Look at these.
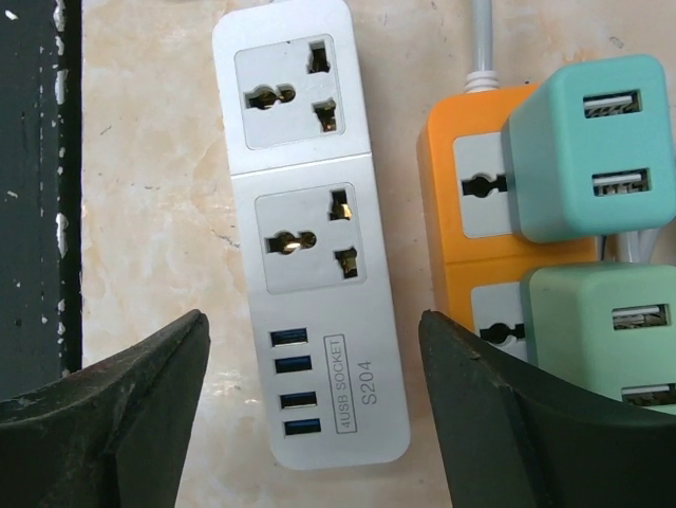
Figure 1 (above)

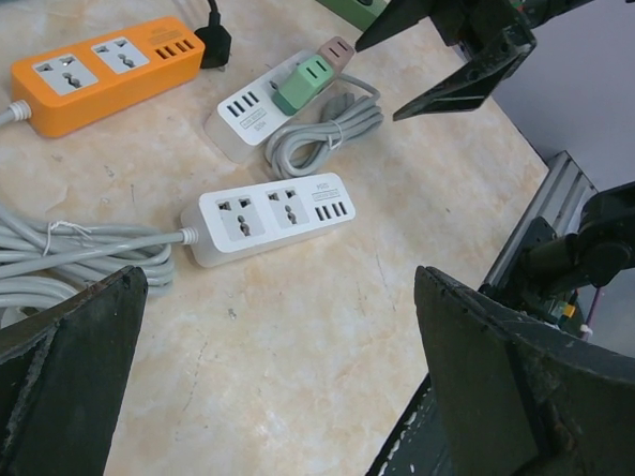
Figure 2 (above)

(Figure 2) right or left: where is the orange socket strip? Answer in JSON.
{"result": "left"}
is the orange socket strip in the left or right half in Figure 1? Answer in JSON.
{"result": "right"}
